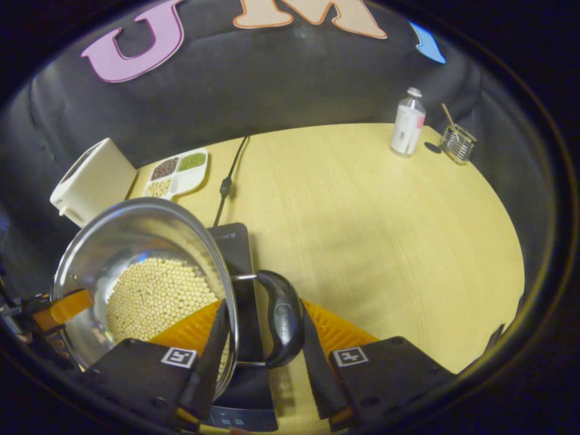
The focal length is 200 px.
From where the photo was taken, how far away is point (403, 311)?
0.197 metres

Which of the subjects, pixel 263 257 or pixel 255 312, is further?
pixel 263 257

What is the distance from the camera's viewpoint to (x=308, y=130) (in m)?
0.475

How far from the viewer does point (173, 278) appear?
0.579 feet

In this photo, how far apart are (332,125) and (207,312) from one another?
0.563m

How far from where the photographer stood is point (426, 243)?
25.6cm

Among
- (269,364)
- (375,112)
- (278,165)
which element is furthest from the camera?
(375,112)

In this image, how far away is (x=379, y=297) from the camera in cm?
21.5

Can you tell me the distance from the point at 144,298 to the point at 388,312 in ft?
0.994

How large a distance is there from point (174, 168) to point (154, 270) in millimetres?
305

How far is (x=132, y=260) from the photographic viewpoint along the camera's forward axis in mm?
184

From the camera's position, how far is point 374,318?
198mm

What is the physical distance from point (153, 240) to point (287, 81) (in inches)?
18.07

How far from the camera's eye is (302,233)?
0.936ft

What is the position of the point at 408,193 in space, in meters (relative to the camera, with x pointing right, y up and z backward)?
(0.230, 0.054, -0.322)

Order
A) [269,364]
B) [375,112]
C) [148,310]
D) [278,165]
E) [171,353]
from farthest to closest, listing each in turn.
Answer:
[375,112], [278,165], [148,310], [269,364], [171,353]

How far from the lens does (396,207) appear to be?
0.996ft

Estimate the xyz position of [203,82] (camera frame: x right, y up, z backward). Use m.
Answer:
(-0.175, 0.344, -0.295)

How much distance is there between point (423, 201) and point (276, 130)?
1.351ft

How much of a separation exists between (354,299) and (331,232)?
0.380 ft

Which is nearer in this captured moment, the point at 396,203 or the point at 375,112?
the point at 396,203

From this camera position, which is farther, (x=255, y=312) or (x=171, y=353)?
(x=255, y=312)

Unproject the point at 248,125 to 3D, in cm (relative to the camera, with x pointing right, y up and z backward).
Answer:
(-9.9, 27.3, -44.3)
